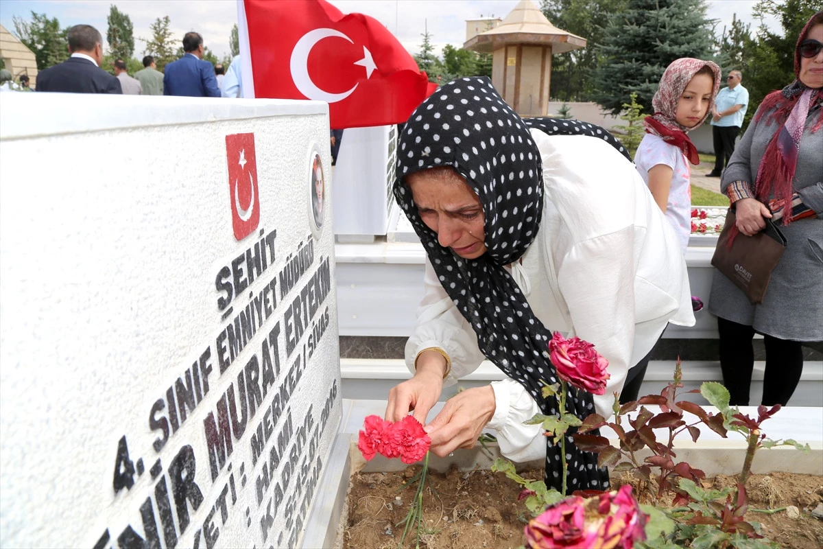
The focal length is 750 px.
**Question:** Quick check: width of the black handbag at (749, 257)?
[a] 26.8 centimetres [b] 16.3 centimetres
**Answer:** [a]

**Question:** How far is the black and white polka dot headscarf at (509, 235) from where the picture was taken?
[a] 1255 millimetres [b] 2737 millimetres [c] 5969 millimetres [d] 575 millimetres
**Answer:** [a]

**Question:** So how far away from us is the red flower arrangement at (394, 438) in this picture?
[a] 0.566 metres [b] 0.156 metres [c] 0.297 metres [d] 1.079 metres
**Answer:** [d]

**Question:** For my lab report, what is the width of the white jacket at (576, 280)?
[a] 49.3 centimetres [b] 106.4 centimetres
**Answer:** [a]

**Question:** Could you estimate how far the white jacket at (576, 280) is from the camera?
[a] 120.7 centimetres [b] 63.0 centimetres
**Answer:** [a]

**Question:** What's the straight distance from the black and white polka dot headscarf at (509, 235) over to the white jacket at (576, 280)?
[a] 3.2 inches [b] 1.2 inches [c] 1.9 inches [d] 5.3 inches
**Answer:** [d]

